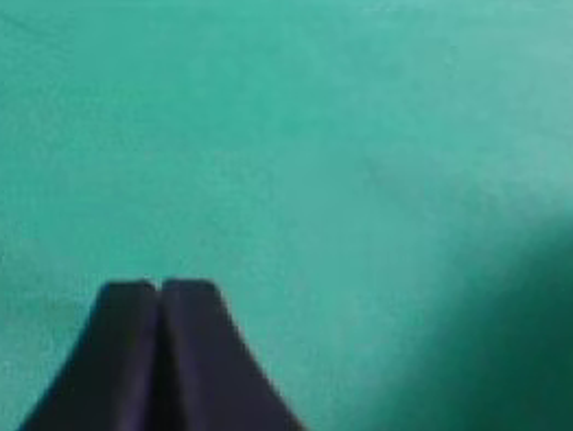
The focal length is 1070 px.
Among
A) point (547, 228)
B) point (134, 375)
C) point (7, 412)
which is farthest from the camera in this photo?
point (547, 228)

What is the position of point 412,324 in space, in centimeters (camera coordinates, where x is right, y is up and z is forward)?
(3.1, -2.7, 28.7)

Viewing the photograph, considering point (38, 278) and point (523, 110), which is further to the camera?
point (523, 110)

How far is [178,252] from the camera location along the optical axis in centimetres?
28.9

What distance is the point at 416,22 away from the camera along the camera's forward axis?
359 mm

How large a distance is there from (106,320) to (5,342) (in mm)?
169

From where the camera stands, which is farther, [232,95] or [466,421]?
[232,95]

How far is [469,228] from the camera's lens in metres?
0.31

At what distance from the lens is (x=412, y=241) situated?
30.3 cm

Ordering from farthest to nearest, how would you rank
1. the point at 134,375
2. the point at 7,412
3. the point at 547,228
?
1. the point at 547,228
2. the point at 7,412
3. the point at 134,375

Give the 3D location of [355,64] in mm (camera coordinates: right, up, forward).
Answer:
(22, 48, 343)

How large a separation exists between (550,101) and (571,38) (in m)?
0.03

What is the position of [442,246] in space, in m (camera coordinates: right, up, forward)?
(0.042, -0.008, 0.304)

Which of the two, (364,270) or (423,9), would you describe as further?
(423,9)

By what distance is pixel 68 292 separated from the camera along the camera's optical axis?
0.28 m

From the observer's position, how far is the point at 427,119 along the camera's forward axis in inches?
13.06

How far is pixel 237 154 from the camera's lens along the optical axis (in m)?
0.31

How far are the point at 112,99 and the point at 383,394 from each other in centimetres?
11.7

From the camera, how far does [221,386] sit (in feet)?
0.31

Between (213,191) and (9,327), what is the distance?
69mm

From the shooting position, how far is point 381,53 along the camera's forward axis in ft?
1.14

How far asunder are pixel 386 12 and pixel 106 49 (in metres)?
0.10
